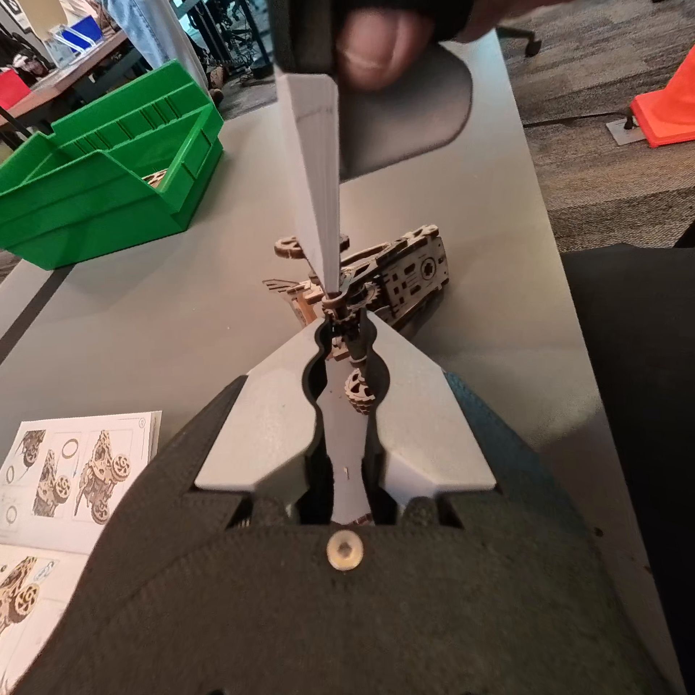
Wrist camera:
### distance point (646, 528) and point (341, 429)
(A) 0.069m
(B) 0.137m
(B)

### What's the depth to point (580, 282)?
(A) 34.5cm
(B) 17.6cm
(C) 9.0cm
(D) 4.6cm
(B)

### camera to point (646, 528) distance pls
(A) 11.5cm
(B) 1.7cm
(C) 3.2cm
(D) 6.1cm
(A)

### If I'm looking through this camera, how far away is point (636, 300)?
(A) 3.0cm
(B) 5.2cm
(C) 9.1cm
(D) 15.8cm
(D)

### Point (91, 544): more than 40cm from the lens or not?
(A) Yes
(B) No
(B)

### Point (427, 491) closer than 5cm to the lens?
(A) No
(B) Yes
(A)

